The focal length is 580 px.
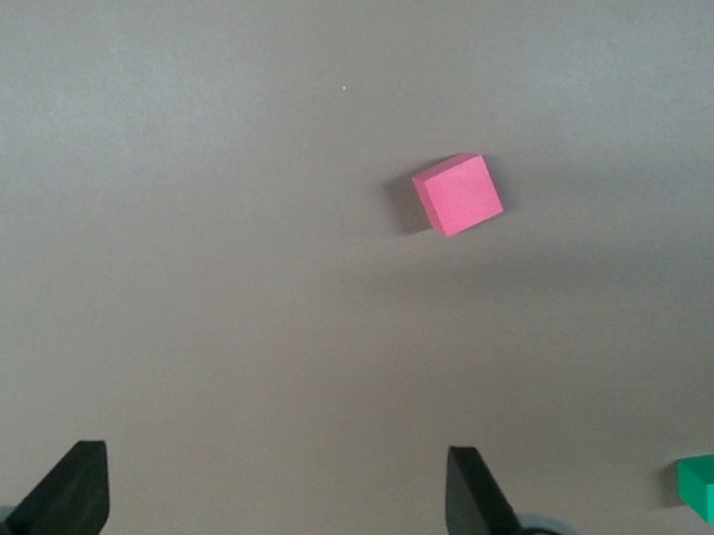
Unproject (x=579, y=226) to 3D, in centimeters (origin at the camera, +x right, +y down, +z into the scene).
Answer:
(23.4, -4.3, 62.6)

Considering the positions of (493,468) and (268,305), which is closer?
(268,305)

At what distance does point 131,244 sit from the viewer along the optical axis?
587 millimetres

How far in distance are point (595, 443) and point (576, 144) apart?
0.343 m

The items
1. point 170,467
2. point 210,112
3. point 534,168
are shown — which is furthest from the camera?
point 170,467

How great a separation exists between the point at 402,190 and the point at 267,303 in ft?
0.610

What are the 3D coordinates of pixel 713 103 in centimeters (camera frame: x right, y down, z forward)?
(36.2, -16.8, 60.9)

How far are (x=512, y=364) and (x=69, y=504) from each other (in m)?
0.584

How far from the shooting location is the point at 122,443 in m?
0.636

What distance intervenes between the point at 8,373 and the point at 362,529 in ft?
1.451

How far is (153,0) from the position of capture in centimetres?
53.7

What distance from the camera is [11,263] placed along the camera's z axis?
1.904 feet

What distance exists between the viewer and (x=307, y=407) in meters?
0.645

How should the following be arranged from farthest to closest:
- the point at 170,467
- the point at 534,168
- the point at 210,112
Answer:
the point at 170,467
the point at 534,168
the point at 210,112

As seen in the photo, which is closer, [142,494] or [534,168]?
[534,168]

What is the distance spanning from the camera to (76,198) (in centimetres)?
57.2

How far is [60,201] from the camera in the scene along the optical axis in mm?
571

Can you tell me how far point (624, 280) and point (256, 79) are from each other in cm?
44.4

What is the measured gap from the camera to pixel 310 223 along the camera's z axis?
1.966ft

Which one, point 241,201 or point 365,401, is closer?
point 241,201

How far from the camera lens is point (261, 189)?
1.925 feet

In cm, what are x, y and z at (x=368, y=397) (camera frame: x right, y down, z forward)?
(1.1, 14.5, 64.9)
